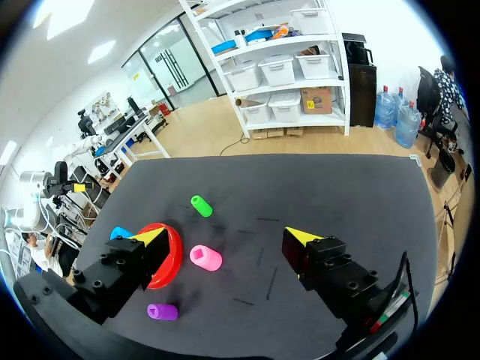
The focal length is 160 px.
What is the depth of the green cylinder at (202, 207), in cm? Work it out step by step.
True size ≈ 5.5 cm
Endpoints: (192, 197), (210, 214)
Size in the image = √((210 − 192)² + (214 − 197)²) = 25 px
Distance from the camera = focal length × true size ÷ size in the image = 160 × 5.5 ÷ 25 = 35.2 cm
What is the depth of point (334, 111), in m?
1.285
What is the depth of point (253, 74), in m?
1.150
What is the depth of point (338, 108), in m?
1.280
